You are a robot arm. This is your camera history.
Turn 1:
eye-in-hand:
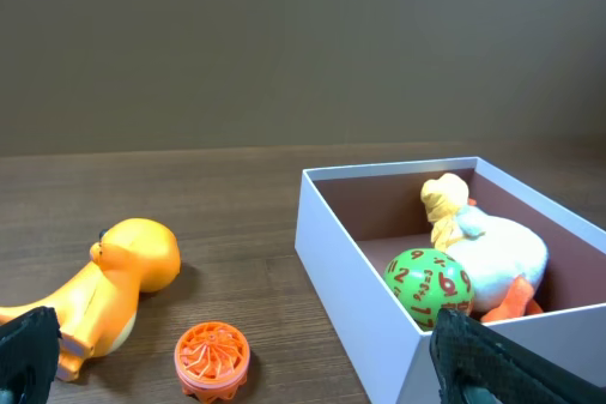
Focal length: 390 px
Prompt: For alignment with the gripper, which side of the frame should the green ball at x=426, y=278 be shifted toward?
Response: left

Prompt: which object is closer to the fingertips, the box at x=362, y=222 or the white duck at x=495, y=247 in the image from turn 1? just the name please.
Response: the white duck

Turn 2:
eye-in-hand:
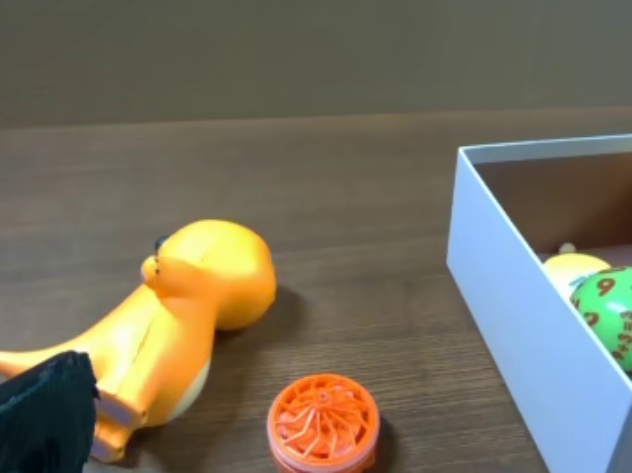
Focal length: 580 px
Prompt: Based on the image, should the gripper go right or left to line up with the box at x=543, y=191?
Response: right

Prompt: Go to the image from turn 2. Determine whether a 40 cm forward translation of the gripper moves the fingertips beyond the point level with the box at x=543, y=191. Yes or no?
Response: yes

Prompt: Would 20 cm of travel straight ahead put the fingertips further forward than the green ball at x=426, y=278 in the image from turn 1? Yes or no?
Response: yes

